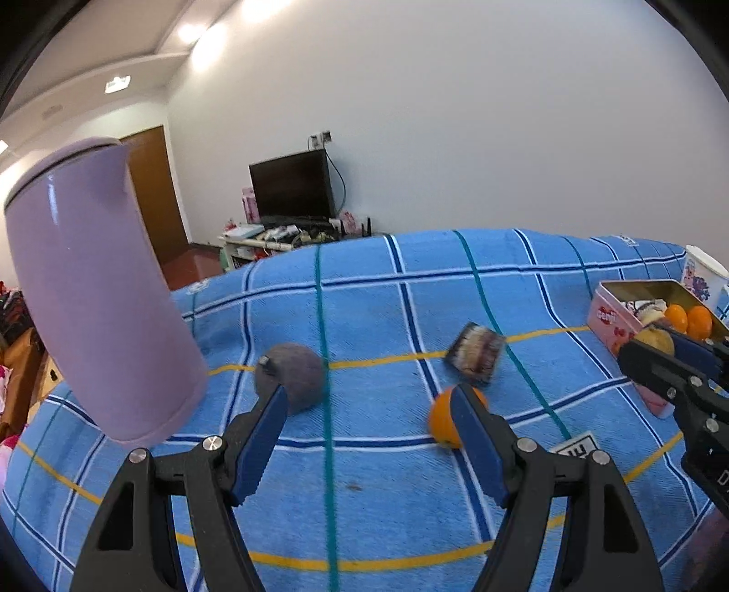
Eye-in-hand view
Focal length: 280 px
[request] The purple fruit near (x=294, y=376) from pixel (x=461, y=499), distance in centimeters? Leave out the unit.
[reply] 12.6
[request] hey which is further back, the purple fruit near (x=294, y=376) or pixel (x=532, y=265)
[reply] pixel (x=532, y=265)
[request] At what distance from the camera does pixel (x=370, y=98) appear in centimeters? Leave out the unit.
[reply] 119.7
